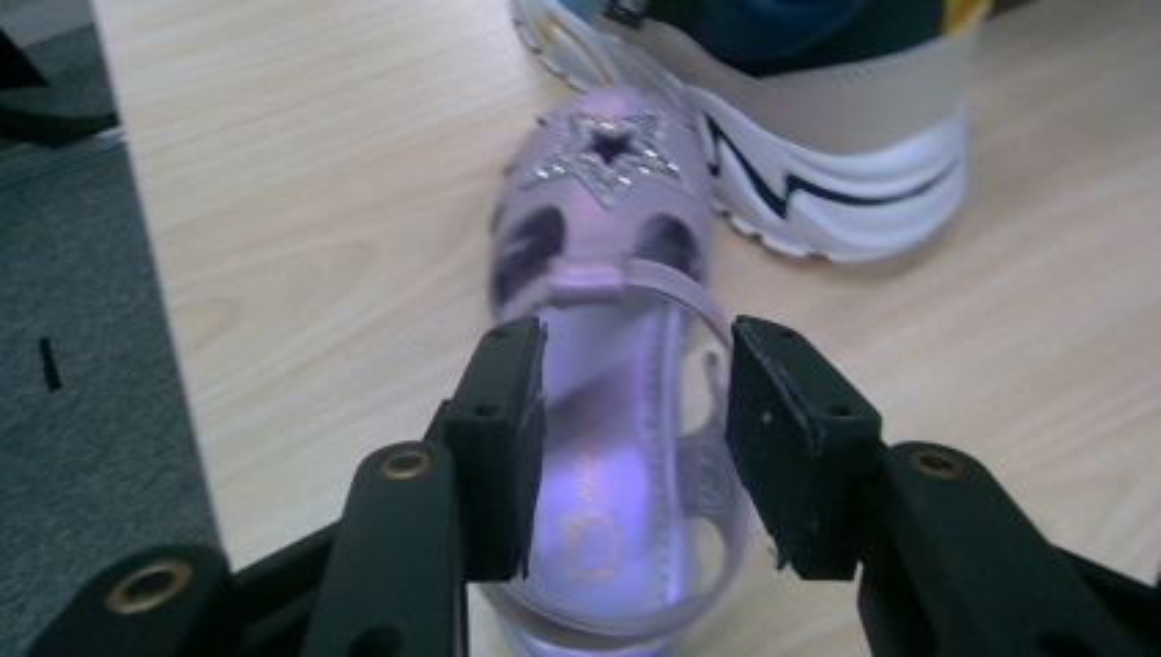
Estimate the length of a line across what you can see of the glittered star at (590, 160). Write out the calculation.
Actual size ≈ 3.7 cm
Endpoints: (543, 160), (666, 160)
Size in pixels = 666 - 543 = 123 px
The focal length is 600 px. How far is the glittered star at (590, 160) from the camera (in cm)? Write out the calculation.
Depth = focal length × actual size / size in pixels = 600 × 3.7 / 123 = 18.0 cm
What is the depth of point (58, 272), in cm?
95.4
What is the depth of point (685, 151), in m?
0.185
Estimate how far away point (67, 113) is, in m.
1.082
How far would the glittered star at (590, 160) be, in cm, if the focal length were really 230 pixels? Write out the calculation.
Depth = focal length × actual size / size in pixels = 230 × 3.7 / 123 = 6.9 cm
